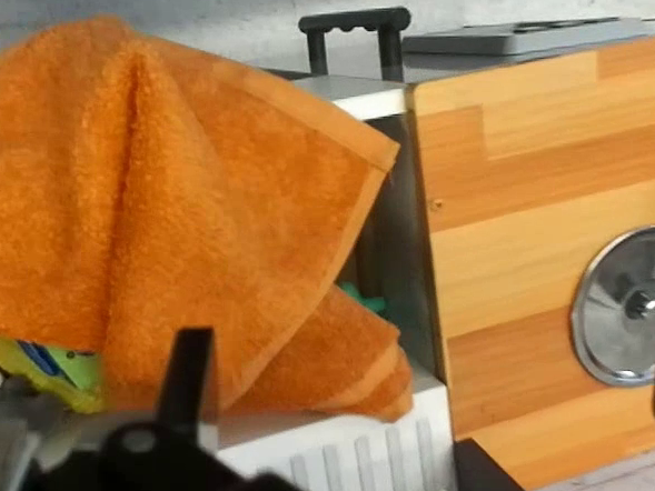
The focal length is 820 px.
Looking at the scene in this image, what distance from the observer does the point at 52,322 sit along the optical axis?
34.6 cm

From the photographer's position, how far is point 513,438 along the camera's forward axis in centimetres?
45.7

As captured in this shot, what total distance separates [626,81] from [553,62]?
4.6 cm

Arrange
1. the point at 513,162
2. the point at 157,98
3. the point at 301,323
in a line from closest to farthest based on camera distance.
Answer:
the point at 157,98 < the point at 301,323 < the point at 513,162

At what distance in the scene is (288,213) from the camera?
1.254 ft

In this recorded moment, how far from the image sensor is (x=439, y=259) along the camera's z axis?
419 mm

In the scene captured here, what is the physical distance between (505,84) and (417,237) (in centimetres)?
8.8

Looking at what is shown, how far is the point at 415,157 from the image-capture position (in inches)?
16.04

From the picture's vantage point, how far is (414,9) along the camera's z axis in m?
0.987

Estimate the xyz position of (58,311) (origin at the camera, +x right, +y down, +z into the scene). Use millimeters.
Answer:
(-114, 28, 344)

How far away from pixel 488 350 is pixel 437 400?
39 mm

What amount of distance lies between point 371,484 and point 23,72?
268 millimetres

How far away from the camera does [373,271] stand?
1.550 ft

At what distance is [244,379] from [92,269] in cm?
8.1

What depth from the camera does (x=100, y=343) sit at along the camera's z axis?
353 mm

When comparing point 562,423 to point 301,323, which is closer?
point 301,323

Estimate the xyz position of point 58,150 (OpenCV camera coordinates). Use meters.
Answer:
(-0.114, -0.040, 0.344)

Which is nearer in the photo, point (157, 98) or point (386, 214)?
point (157, 98)

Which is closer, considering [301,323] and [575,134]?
[301,323]

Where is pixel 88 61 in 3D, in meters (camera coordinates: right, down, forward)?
(-0.098, -0.076, 0.336)

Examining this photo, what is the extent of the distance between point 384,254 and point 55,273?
186 mm

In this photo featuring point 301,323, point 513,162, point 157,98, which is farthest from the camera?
point 513,162

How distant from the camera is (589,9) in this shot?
1066 mm
